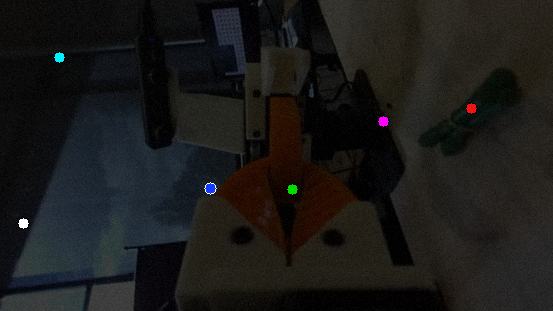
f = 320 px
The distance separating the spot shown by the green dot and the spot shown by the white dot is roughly 2.79 m.
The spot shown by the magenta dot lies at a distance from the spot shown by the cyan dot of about 3.45 m.
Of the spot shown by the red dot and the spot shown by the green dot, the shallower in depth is the spot shown by the green dot.
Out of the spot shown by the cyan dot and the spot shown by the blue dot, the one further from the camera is the spot shown by the cyan dot.
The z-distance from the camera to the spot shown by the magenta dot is 0.45 m.
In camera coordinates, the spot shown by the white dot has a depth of 2.23 m.
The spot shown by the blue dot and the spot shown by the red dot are 2.33 m apart.
